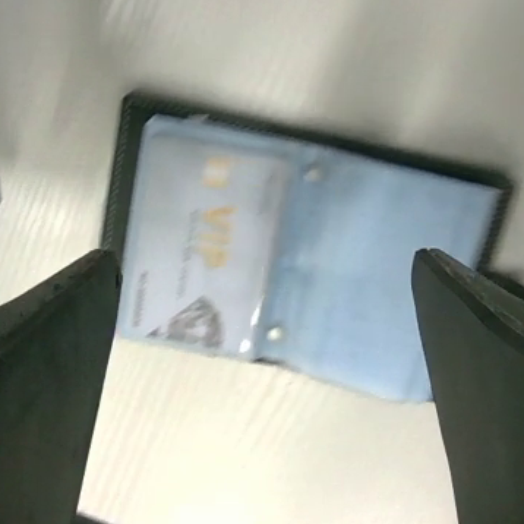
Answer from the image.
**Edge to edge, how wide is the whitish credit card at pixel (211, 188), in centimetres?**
Something like 5.7 cm.

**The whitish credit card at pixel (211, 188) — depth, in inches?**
I'd estimate 9.7 in.

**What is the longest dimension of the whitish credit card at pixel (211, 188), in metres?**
Roughly 0.085 m at its longest.

